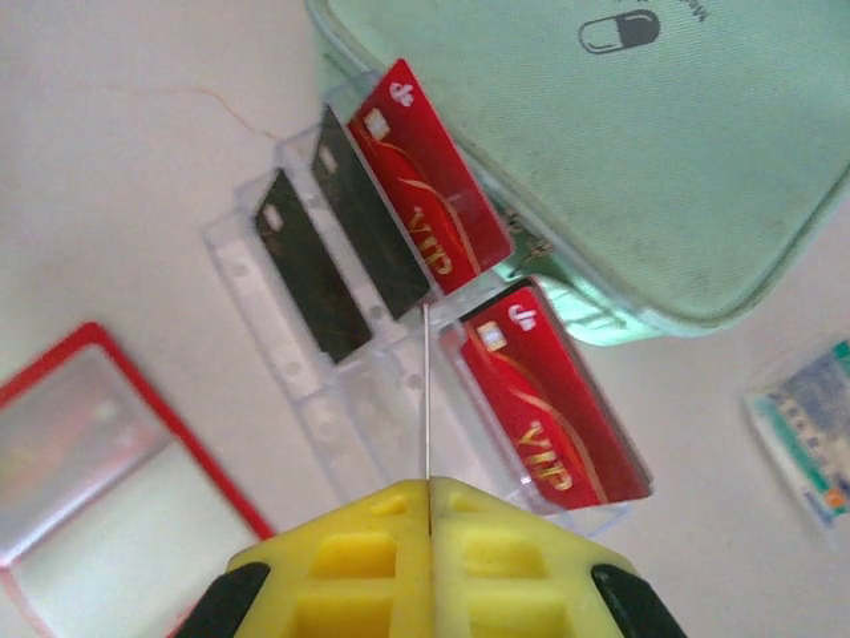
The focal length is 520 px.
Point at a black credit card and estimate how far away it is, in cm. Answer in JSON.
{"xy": [355, 200], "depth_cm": 21.5}
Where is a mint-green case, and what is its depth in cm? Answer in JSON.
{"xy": [659, 142], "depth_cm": 22.8}
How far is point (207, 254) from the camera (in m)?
0.283
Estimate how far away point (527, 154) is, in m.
0.219
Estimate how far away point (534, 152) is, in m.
0.220
